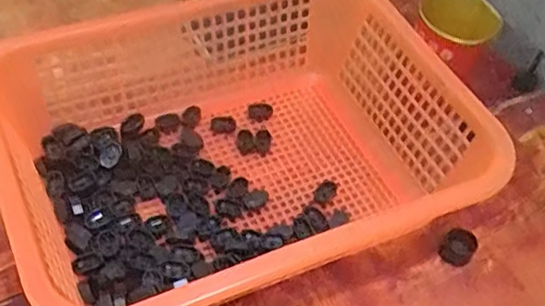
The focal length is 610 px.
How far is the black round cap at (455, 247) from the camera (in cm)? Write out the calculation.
Edge pixels: (438, 247), (478, 247)
Actual size ≈ 3.1 cm
Size in pixels = 478 - 438 = 40 px
Depth = focal length · actual size / size in pixels = 610 · 3.1 / 40 = 47.3 cm
